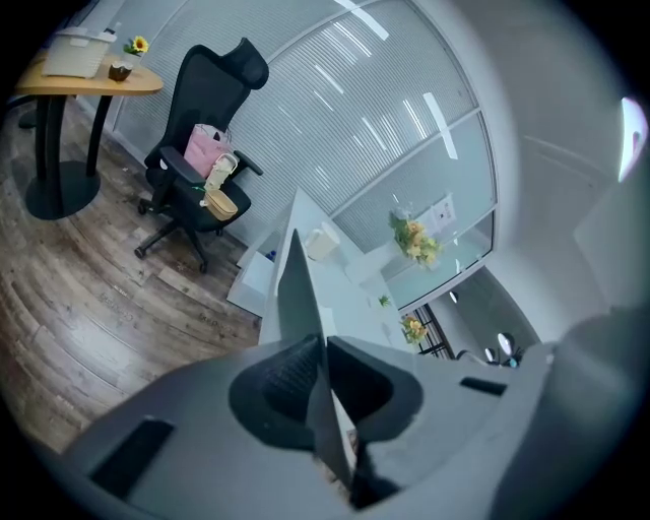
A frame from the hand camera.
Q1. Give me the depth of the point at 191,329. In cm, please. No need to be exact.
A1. Looks like 61cm.

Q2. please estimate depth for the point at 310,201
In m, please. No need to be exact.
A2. Roughly 0.86m.

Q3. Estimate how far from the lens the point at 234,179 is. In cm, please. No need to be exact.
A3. About 95cm.

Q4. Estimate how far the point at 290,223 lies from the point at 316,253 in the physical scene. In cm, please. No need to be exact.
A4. Straight line: 14cm.

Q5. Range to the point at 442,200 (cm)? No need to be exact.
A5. 114cm or so.

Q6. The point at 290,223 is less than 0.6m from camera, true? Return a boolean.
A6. true

